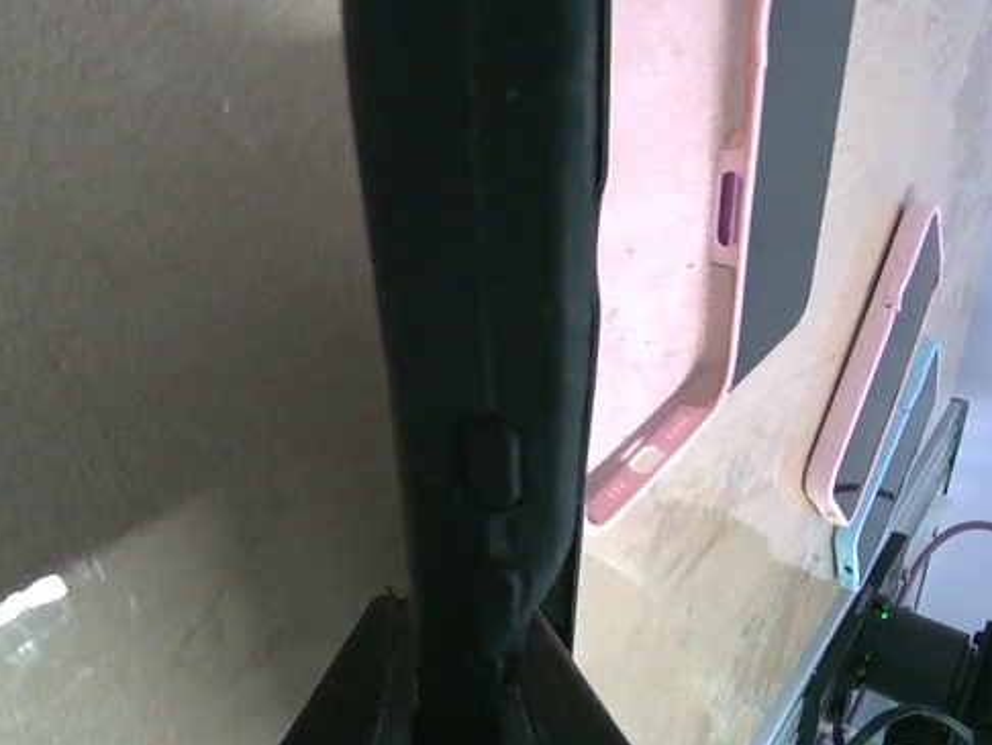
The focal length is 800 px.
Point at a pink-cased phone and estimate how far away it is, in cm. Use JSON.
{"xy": [915, 254], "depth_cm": 35.7}
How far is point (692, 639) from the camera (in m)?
0.283
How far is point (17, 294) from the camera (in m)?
0.080
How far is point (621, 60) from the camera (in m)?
0.147
